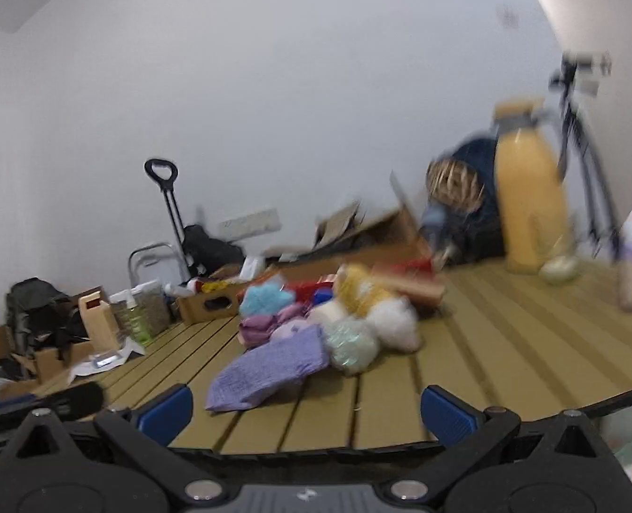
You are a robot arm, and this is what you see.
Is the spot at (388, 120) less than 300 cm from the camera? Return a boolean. true
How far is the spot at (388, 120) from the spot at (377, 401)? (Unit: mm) 1167 mm
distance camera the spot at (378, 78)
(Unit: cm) 122.0 cm
